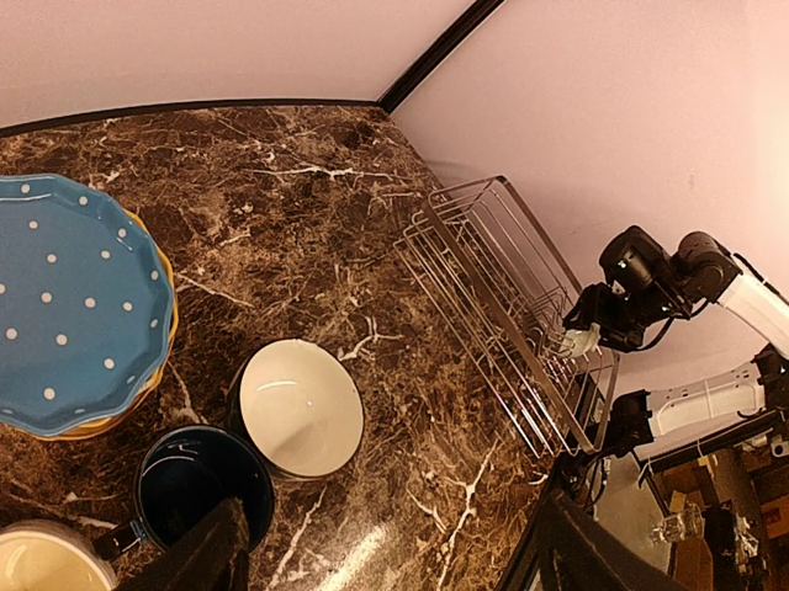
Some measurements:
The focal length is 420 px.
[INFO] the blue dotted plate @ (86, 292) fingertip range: 10.5 inches
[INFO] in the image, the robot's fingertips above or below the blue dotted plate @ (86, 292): below
